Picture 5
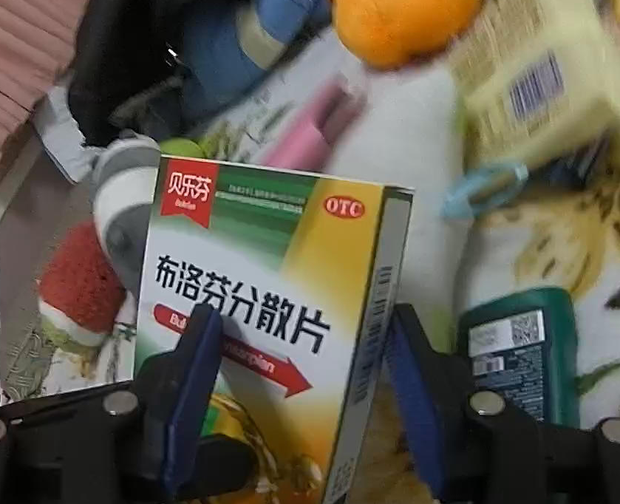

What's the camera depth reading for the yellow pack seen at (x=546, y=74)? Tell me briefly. Its depth is about 6.2 inches.
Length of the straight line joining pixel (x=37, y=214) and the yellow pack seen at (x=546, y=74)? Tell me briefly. I'd say 50.4 inches.
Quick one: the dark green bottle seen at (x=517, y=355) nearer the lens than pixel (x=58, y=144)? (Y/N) Y
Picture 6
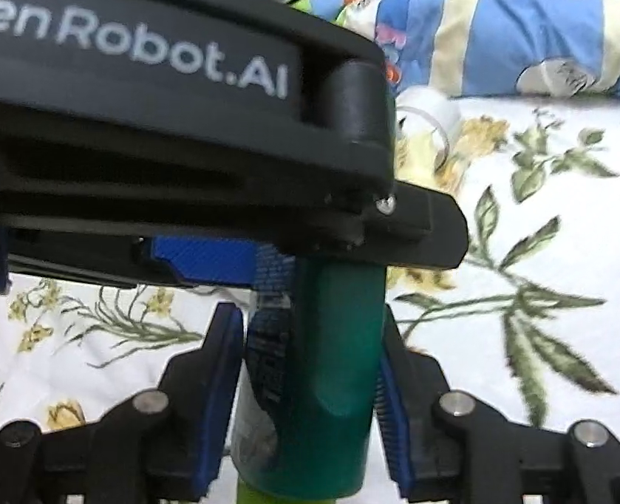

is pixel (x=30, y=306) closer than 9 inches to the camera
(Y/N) N
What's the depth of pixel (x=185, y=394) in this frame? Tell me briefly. 3.4 inches or so.
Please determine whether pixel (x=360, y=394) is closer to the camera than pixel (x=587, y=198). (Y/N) Y
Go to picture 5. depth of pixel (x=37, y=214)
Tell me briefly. Somewhere near 43.5 inches.
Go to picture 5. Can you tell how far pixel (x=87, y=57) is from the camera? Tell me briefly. Approximately 21.3 inches.
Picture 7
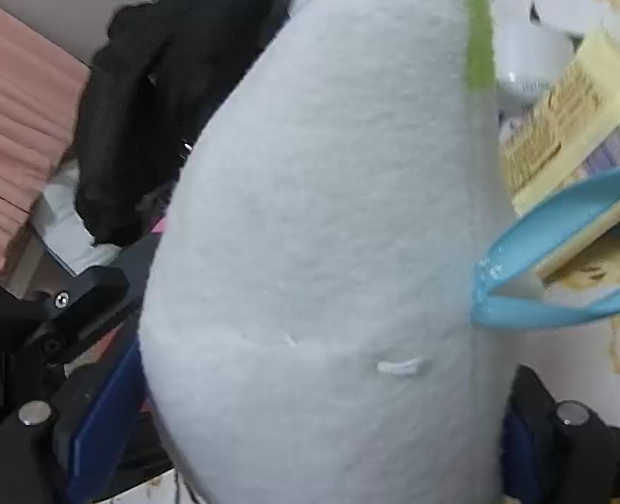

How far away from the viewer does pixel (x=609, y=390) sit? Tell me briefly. 7.3 inches.
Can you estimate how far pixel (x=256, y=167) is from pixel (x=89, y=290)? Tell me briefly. Just about 2.9 inches.
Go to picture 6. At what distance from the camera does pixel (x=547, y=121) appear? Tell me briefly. 21.1 inches or so.
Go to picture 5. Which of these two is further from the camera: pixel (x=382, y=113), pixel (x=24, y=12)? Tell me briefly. It would be pixel (x=24, y=12).
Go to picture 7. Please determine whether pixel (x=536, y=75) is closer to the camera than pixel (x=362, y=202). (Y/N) N
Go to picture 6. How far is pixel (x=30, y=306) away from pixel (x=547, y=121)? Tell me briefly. It comes to 26.7 inches.
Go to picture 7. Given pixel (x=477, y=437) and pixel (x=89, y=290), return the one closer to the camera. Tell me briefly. Pixel (x=477, y=437) sits closer.
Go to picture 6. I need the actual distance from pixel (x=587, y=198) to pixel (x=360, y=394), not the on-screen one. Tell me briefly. Approximately 16.6 inches.
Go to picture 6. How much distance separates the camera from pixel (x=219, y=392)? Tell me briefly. I'd estimate 3.6 inches.
